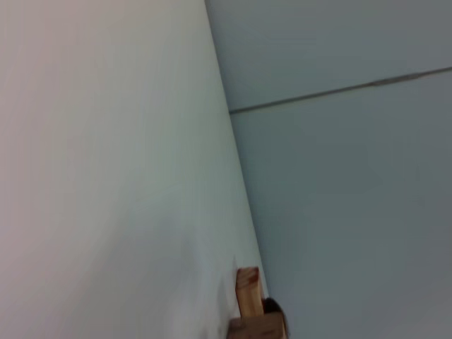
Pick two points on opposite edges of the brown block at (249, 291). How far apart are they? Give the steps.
Actual size ≈ 1.8 cm
Endpoints: (236, 294), (262, 290)
Size in pixels = √((262 - 236)² + (294 - 290)²) = 26 px
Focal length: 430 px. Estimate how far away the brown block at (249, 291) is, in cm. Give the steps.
Distance from the camera = focal length · actual size / size in pixels = 430 · 1.8 / 26 = 29.8 cm
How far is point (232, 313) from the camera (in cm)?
26.8
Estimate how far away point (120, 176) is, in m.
0.126
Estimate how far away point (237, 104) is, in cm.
50.9
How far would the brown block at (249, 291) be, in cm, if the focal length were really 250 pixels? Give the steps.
Distance from the camera = focal length · actual size / size in pixels = 250 · 1.8 / 26 = 17.3 cm
